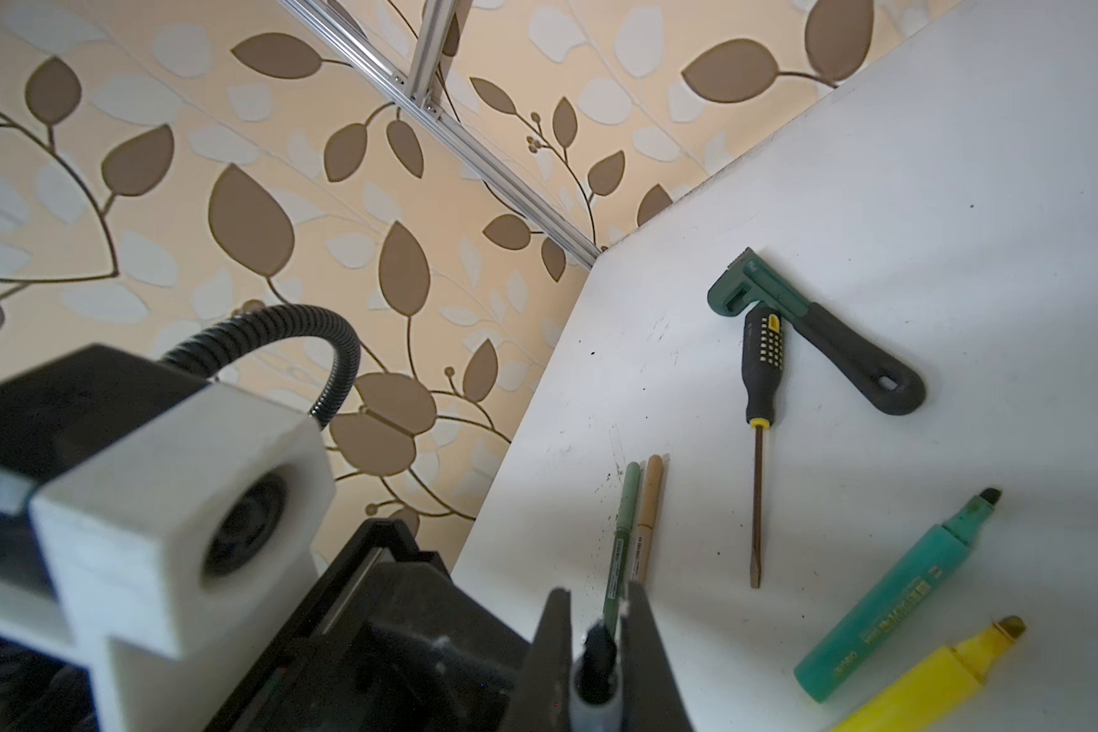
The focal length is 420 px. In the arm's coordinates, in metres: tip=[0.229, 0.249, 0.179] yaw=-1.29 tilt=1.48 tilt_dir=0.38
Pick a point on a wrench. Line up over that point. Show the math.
Wrench: pixel (826, 329)
Spot straight below the gripper: (589, 610)
Offset right in the image ~ 0.070 m
Offset up in the image ~ 0.199 m
Image right, in the arm's axes = (cos(yaw), sin(yaw)) = (cos(-1.29), sin(-1.29)) = (0.277, -0.961)
Image up, in the arm's axes = (-sin(yaw), cos(yaw)) = (0.961, 0.277)
Move = offset right * image right + offset up * image up = 0.070 * (0.277, -0.961) + 0.199 * (0.961, 0.277) = (0.211, -0.012) m
New position = tip + move = (0.229, 0.249) + (0.211, -0.012) = (0.440, 0.237) m
Distance to move = sqrt(0.211**2 + (-0.012)**2) = 0.211 m
Lined up before the move (within 0.02 m)? 0.211 >= 0.02, so no
